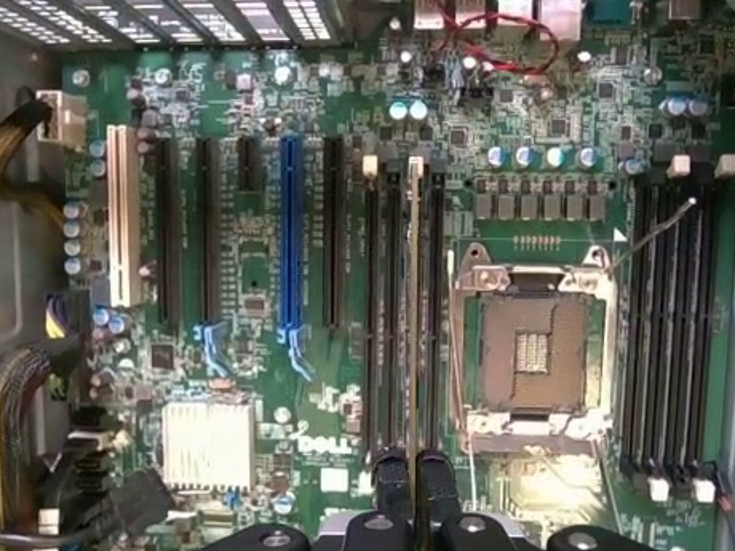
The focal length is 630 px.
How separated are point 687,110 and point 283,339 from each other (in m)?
0.21

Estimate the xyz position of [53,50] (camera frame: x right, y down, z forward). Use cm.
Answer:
(-15.3, -11.0, 30.3)

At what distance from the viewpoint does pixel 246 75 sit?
11.87 inches

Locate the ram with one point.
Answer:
(414, 297)

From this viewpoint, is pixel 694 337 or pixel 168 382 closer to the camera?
pixel 694 337

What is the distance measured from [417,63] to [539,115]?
0.202 ft

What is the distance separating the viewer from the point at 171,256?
0.999 ft

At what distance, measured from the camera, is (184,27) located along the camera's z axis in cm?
27.6

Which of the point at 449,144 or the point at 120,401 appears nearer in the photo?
the point at 449,144

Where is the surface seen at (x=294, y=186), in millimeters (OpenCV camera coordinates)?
(-34, -42, 297)

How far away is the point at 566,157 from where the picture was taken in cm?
29.5

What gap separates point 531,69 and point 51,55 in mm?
228

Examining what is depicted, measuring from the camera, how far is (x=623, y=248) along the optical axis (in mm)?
297

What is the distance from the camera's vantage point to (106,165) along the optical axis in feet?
0.99

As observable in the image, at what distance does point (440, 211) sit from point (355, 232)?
4.2 centimetres

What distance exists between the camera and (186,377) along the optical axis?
31.6cm

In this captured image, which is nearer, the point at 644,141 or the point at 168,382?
the point at 644,141

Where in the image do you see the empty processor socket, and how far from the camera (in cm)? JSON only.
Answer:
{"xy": [531, 352], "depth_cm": 30.2}

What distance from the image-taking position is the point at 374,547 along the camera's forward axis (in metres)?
0.10
